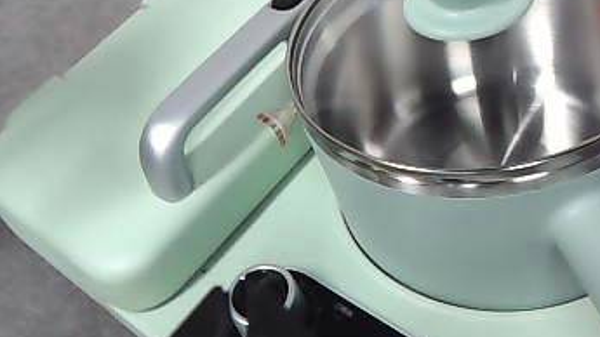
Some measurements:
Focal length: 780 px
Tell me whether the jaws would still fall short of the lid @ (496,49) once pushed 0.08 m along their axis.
Yes

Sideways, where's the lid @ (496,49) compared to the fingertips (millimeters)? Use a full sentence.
Laterally, the lid @ (496,49) lies away from the gripper tips by 97 mm right.

